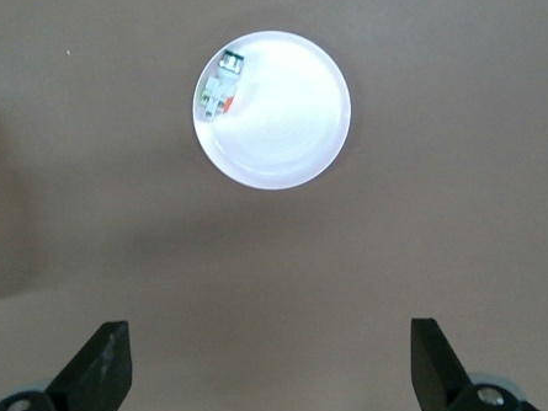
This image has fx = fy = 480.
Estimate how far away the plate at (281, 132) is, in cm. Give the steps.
Real size ≈ 18.6 cm
Edge pixels: (192, 110), (350, 110)
Size in the image = 350 − 192 = 158 px
Depth = focal length × real size / size in the image = 480 × 18.6 / 158 = 56.5 cm
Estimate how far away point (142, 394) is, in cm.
64.2
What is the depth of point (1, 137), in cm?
58.4
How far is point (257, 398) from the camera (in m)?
0.64
